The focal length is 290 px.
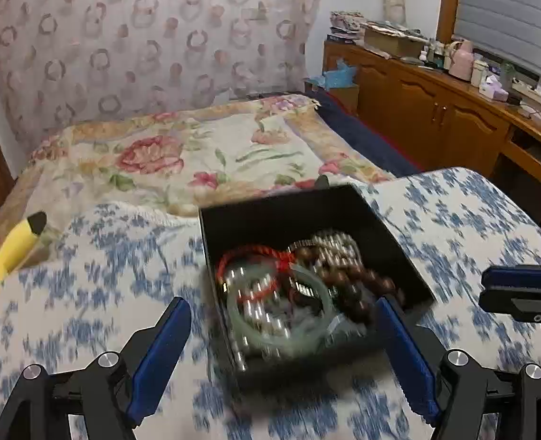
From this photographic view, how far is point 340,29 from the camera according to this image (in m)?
1.795

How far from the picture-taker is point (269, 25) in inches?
66.53

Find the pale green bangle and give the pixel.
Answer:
(279,314)

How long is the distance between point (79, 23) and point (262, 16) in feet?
3.986

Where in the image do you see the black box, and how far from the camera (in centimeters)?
(279, 209), 23.3 centimeters

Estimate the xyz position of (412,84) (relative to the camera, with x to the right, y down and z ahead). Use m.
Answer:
(0.774, -0.748, 1.345)

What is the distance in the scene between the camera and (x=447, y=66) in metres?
1.320

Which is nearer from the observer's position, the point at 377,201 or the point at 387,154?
the point at 377,201

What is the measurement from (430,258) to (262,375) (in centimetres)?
20.1

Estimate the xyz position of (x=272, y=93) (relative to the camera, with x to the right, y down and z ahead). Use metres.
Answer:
(0.011, -0.936, 2.023)

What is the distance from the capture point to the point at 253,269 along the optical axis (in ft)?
0.688

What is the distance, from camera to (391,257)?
19.8 cm

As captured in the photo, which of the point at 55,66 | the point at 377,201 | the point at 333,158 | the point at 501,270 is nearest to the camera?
the point at 501,270

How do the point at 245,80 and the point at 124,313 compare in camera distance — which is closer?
the point at 124,313

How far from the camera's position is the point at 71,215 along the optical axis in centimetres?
67.5

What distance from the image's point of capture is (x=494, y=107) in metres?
0.931

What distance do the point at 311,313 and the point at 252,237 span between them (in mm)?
78

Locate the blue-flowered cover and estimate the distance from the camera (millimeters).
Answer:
[465, 205], 318 millimeters

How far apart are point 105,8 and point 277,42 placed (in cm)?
120.3

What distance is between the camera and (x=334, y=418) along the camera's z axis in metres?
0.152
